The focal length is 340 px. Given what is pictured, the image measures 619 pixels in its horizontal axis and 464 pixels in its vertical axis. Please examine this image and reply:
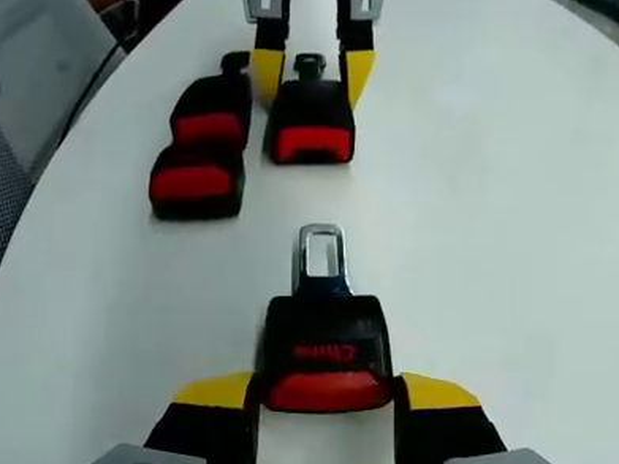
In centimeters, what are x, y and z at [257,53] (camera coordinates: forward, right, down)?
(20.7, -3.7, -12.3)

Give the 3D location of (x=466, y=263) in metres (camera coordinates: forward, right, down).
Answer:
(0.169, 0.086, 0.018)

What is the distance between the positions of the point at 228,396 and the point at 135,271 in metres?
0.107

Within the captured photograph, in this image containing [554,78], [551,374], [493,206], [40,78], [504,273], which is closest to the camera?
[551,374]

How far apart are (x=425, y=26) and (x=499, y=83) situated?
15.4cm

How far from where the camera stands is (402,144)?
22.4 cm

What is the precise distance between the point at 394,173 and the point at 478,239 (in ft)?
0.223

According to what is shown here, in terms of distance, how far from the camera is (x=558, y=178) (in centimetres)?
21.1

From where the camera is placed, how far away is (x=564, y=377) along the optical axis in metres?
0.128

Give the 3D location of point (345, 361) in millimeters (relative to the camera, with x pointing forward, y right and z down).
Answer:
(109, 12, 45)

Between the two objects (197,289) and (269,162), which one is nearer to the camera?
(197,289)

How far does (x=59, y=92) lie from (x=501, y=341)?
1.389ft

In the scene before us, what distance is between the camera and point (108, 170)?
210 millimetres

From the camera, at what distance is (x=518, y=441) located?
11.3 centimetres

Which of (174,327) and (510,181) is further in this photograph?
(510,181)

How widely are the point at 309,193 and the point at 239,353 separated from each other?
0.100 meters

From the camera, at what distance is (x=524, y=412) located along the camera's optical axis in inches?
4.75

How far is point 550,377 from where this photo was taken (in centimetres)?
12.9

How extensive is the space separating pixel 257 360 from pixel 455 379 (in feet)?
0.298

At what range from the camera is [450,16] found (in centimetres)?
41.8

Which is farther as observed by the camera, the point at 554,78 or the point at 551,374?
the point at 554,78

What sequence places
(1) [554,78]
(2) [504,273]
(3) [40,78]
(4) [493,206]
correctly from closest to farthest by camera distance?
(2) [504,273] → (4) [493,206] → (3) [40,78] → (1) [554,78]

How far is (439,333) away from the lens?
148 millimetres
